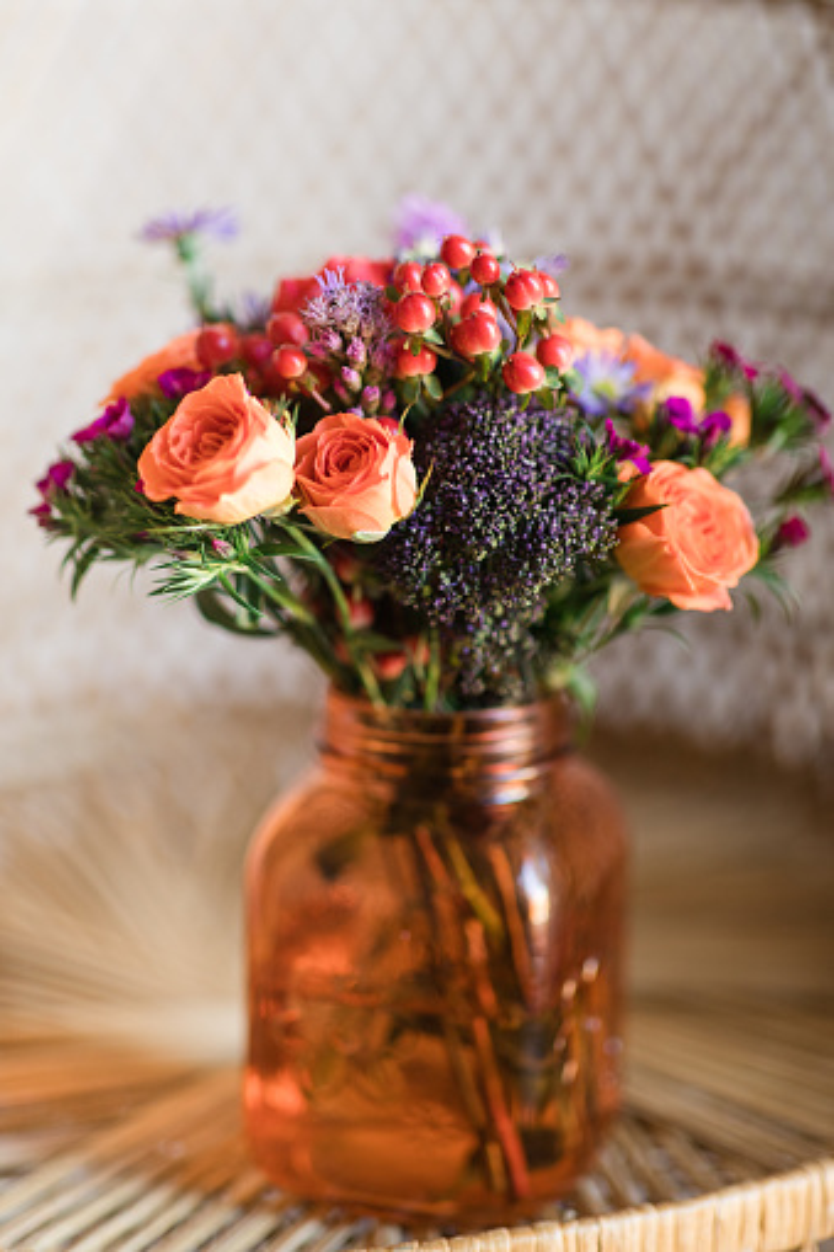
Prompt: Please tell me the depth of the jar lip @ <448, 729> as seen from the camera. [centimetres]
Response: 56.6 centimetres

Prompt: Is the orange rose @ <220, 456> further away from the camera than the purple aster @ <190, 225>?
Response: No

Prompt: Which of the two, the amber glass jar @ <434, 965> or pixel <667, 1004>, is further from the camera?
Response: Pixel <667, 1004>

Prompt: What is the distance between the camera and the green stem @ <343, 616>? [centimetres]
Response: 55.0 centimetres

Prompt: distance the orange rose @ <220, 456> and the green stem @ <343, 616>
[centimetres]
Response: 9.2 centimetres

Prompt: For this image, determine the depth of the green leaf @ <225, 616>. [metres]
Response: 0.571 metres

